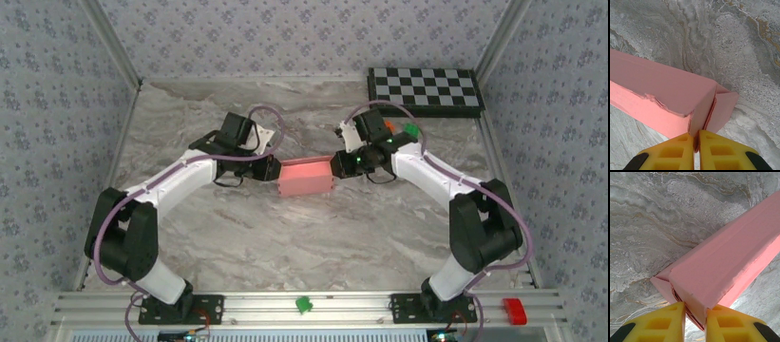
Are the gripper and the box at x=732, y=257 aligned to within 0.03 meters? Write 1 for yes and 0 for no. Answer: 0
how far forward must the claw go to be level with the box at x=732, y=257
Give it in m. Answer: 0.011
